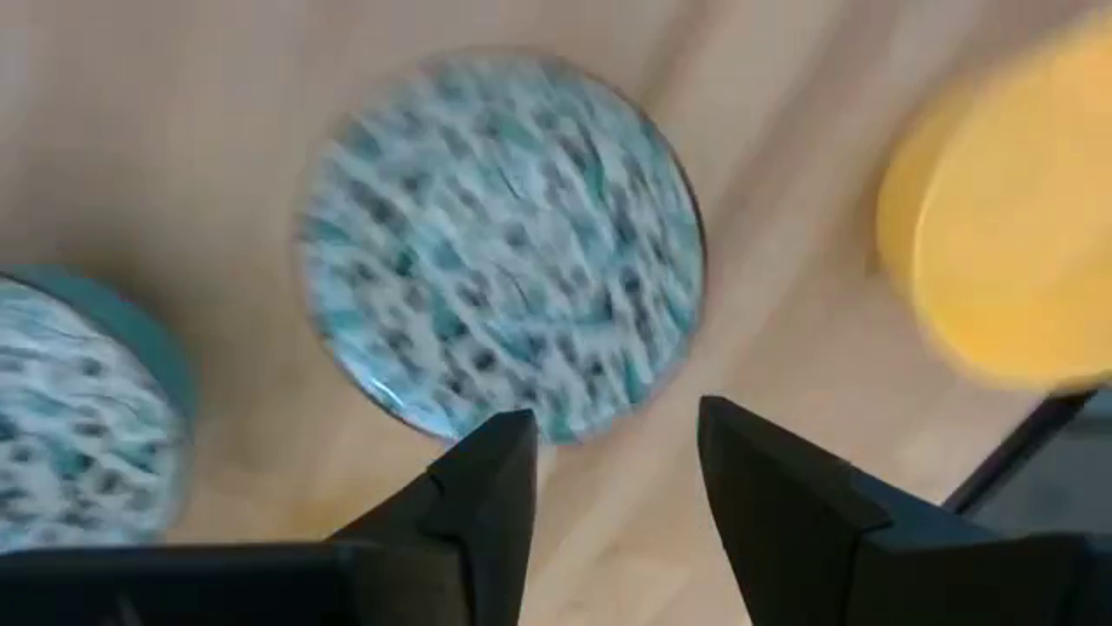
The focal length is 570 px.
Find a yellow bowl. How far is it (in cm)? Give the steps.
Location: (994, 219)
Edges: (994, 75), (994, 378)
Size in the image = 378 − 75 = 303 px
True size ≈ 10.6 cm
Depth = focal length × true size ÷ size in the image = 570 × 10.6 ÷ 303 = 19.9 cm
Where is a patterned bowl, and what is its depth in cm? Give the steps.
Location: (539, 174)
Edges: (301, 239), (702, 252)
Size in the image = √((702 − 301)² + (252 − 239)²) = 401 px
True size ≈ 12.0 cm
Depth = focal length × true size ÷ size in the image = 570 × 12.0 ÷ 401 = 17.1 cm
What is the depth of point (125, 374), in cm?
19.1
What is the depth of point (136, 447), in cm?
21.0
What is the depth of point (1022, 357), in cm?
19.3
